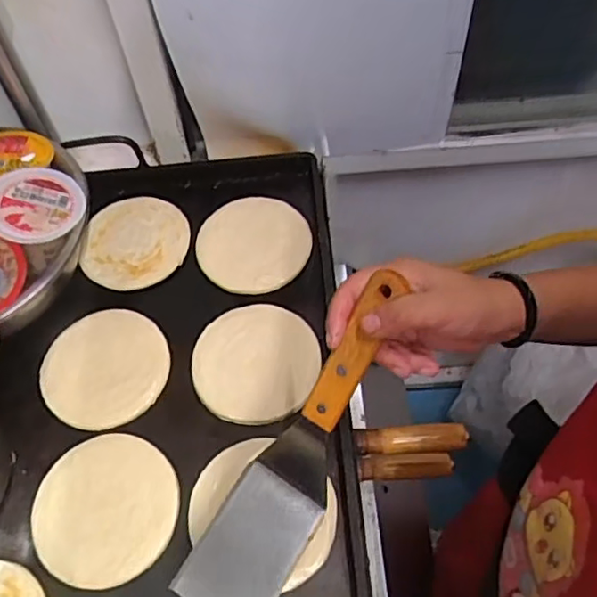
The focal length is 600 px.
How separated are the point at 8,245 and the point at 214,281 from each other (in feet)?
0.678

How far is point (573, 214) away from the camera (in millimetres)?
990

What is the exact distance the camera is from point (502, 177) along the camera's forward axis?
3.003 feet

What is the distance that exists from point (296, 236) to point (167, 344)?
185 millimetres

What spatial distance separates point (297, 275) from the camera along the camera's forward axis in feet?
2.135

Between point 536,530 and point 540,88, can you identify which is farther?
point 540,88

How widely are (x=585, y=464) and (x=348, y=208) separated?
66.4cm

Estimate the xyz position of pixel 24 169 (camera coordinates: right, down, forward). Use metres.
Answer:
(-0.277, -0.130, 0.599)

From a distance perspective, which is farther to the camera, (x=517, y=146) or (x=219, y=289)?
(x=517, y=146)

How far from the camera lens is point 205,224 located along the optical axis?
2.244ft

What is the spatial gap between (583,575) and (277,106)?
59.1 cm

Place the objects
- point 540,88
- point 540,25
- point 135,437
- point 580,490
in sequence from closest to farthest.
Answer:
point 580,490
point 135,437
point 540,25
point 540,88

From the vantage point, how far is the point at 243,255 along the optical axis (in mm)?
665

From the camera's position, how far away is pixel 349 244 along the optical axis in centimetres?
100.2

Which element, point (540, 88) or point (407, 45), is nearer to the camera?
point (407, 45)

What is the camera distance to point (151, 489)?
1.740 feet

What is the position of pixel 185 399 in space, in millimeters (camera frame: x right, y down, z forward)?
(-109, 98, 584)

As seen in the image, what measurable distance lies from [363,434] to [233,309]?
182mm

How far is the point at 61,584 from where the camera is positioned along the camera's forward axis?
0.498m

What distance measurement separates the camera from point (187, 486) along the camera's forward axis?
1.757 feet

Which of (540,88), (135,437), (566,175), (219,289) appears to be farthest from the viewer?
(566,175)

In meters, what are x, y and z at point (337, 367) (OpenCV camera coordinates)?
(0.025, 0.045, 0.395)

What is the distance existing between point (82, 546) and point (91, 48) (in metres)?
0.500
